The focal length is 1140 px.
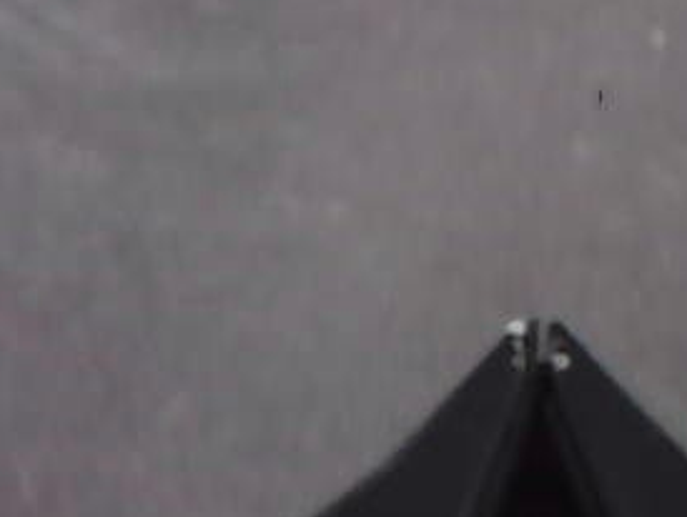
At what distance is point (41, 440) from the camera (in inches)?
13.36

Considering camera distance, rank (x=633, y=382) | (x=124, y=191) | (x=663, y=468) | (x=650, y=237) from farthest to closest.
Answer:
1. (x=124, y=191)
2. (x=650, y=237)
3. (x=633, y=382)
4. (x=663, y=468)

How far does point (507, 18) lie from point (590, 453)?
519 mm

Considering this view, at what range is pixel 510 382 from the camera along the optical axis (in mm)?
113

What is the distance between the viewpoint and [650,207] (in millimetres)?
436

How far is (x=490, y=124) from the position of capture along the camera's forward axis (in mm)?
492

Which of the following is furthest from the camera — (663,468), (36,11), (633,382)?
(36,11)

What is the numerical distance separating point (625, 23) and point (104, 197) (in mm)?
298

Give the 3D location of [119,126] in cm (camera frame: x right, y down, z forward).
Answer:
(-9.1, -5.5, 49.0)

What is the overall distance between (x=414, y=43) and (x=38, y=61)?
173mm

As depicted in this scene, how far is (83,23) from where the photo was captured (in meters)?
0.579

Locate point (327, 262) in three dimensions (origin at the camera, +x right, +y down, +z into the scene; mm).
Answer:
(-6, 1, 408)

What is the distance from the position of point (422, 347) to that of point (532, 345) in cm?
24.0

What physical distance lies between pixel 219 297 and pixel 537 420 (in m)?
0.287

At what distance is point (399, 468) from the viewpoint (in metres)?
0.099

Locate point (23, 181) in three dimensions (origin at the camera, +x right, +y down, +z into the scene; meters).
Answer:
(-0.118, -0.030, 0.454)

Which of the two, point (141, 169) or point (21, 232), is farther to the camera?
point (141, 169)

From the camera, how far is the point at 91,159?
468 millimetres

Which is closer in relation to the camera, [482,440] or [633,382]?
[482,440]

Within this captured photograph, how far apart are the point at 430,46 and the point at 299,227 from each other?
0.571 feet

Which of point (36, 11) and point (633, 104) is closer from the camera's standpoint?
point (633, 104)

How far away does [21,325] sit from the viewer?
38.3 centimetres

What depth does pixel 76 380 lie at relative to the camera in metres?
0.360
